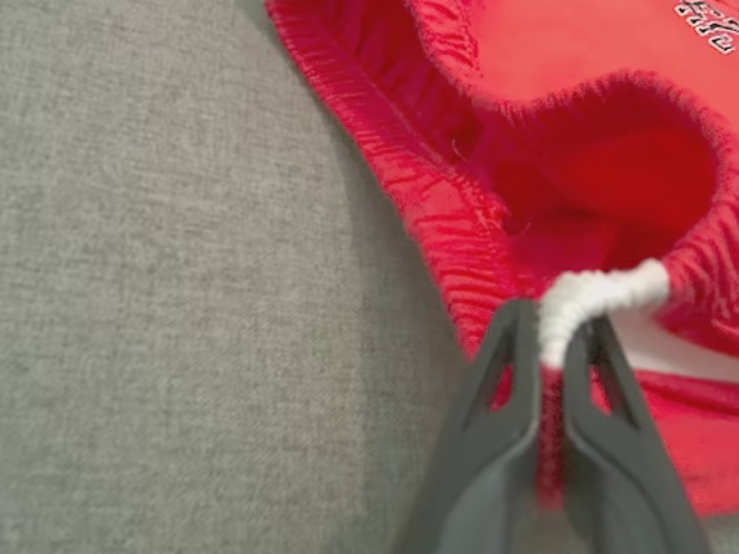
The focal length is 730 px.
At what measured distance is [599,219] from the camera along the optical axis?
0.169m

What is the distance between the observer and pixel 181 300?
0.500 ft

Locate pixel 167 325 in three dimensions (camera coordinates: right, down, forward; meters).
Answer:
(-0.038, 0.009, 0.149)

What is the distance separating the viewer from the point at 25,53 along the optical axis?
0.567ft

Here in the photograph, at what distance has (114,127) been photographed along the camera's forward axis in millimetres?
169

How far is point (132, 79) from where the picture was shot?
179 millimetres

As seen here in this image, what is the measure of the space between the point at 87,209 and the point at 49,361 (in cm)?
3.4

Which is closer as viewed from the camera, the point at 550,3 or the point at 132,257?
the point at 132,257

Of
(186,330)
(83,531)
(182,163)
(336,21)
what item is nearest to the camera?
(83,531)

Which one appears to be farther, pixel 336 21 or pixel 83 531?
pixel 336 21

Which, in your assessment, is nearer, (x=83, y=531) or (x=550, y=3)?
(x=83, y=531)

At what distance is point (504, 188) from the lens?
176 millimetres

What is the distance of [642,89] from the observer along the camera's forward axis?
0.143m

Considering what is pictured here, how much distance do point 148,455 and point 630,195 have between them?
0.115m

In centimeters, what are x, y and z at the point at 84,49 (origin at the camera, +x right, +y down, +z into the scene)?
(-6.4, -5.2, 17.9)

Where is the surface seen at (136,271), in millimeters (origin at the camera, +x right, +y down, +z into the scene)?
(-45, -1, 153)

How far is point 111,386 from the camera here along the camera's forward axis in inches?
5.51

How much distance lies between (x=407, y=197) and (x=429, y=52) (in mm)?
36

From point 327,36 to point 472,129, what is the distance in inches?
2.08

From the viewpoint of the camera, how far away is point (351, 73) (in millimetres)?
197

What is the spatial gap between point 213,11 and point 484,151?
8.3 centimetres

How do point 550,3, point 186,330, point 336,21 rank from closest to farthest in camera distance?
point 186,330 → point 336,21 → point 550,3
